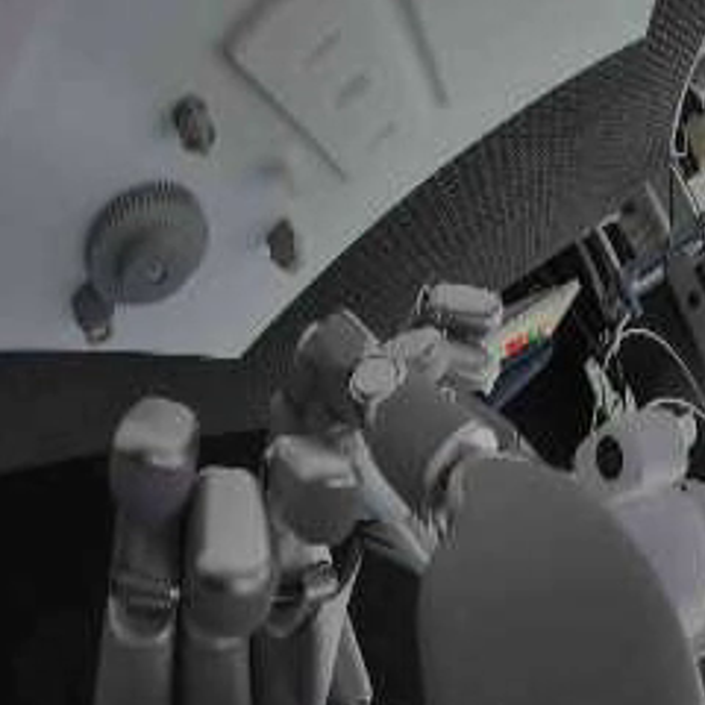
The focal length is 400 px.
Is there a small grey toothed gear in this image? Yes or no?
yes
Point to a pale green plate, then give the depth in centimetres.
This photo doesn't show any pale green plate.
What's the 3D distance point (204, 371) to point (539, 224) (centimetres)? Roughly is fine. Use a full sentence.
A straight line from point (204, 371) to point (539, 224) would be 39 centimeters long.
